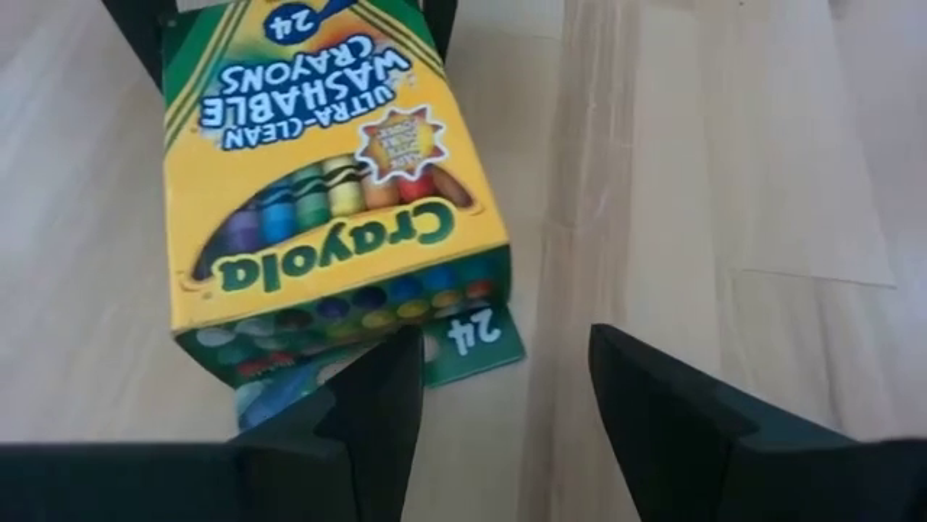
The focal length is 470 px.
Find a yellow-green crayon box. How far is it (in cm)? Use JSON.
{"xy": [339, 241], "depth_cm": 10.0}
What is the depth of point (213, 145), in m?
0.112
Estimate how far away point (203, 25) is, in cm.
12.9
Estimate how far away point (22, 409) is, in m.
0.112
